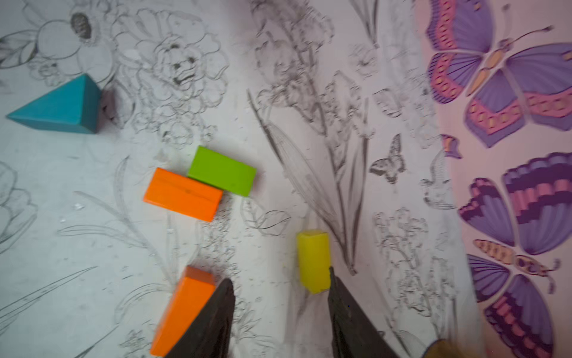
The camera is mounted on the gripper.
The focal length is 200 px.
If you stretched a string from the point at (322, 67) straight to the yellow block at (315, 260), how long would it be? 24.6cm
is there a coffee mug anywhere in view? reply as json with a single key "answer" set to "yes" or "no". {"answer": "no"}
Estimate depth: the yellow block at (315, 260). 23.0cm
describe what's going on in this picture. a few colored blocks are spread out on a pale surface printed with flowers and leaves, including a blue wedge and some rectangular ones in orange, green and yellow. dark gripper fingers reach in from the bottom edge, and there's a pink area with big purple butterflies on the right. the shot is a bit blurry.
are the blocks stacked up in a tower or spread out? spread out
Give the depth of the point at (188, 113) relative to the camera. 21.5cm
